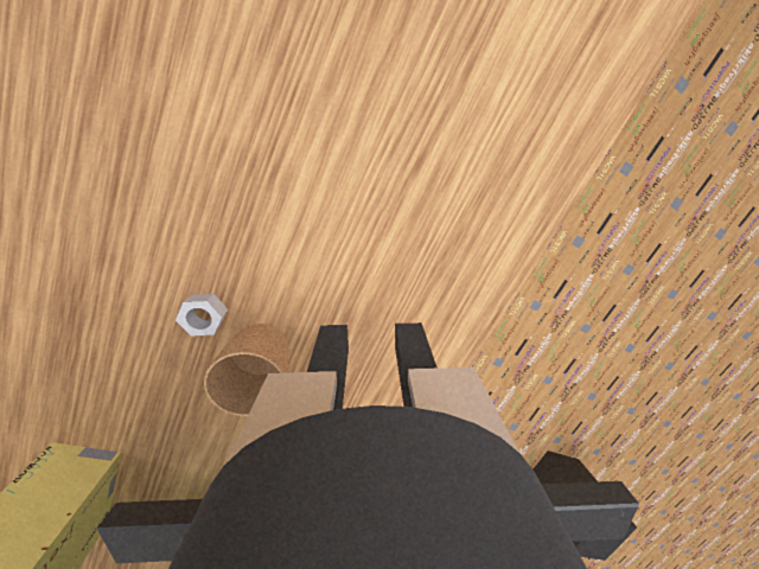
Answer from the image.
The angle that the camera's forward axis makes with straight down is 22°.
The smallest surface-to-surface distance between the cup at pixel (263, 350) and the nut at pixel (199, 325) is 0.4 inches.
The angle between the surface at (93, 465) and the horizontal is 90°.
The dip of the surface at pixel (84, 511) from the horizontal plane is 89°.
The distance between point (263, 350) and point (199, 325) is 2.3 inches.
